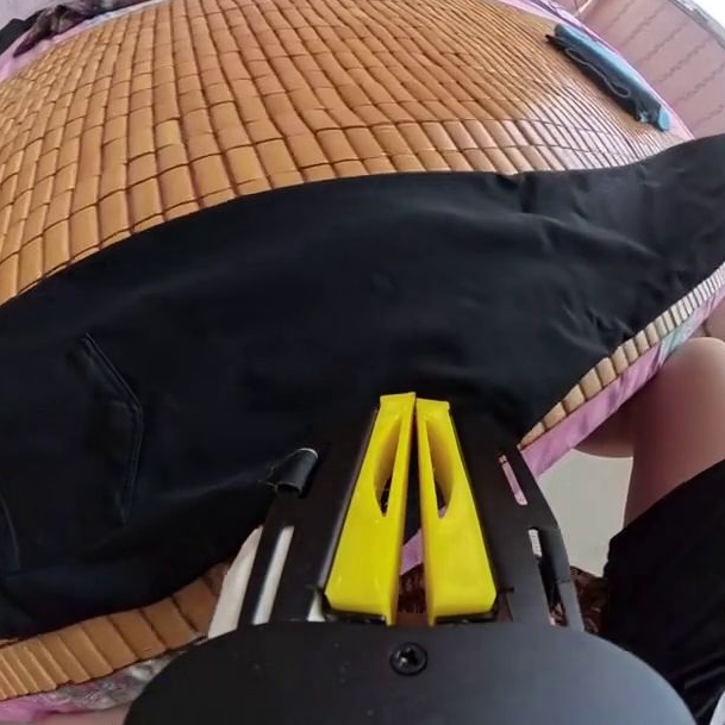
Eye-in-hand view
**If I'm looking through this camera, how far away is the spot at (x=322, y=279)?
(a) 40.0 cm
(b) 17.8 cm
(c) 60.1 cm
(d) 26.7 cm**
(b)

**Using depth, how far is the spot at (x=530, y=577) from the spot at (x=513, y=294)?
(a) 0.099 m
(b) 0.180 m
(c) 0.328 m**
(b)

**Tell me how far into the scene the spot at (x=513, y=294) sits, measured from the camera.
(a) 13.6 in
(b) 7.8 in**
(b)

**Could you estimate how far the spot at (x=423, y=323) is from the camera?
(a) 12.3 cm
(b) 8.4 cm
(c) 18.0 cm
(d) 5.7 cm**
(c)

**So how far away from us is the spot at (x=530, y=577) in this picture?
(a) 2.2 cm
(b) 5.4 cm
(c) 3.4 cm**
(b)

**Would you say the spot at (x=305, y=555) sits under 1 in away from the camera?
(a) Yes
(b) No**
(b)

